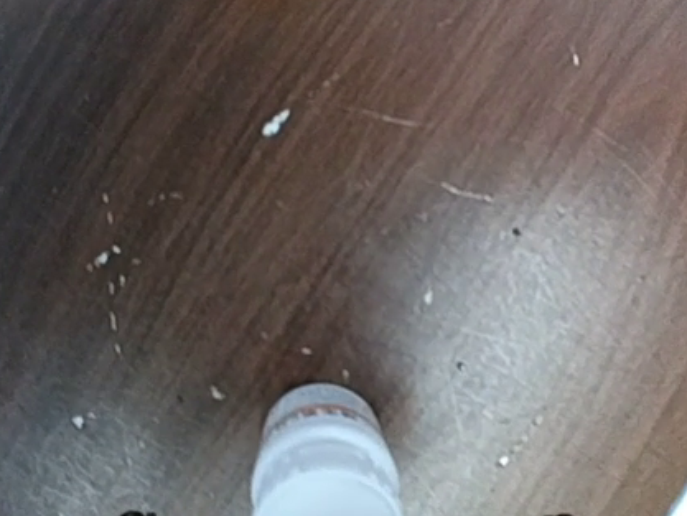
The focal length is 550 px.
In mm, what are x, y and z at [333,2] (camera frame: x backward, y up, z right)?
(-150, 74, -3)

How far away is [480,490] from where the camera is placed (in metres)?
0.15

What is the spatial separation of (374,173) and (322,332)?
46 mm

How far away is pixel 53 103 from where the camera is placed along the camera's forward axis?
5.72 inches

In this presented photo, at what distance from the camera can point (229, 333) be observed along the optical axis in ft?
0.49

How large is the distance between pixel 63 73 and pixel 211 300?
0.08 meters

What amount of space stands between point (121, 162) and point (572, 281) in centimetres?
13.5

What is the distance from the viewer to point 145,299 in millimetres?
148

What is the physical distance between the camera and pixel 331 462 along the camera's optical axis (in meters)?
0.10

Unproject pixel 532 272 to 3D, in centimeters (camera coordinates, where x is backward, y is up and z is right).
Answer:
(-15.4, -0.4, 5.5)

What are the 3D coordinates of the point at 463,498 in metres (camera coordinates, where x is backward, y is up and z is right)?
(-0.154, -0.072, 0.036)

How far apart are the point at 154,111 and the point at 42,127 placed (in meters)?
0.04

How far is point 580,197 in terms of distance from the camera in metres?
0.15

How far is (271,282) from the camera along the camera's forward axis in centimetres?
15.0

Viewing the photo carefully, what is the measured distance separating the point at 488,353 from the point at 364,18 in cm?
10.3

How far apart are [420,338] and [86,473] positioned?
10.8 cm

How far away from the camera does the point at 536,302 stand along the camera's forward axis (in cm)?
15.4

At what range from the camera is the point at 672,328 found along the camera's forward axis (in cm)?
15.8
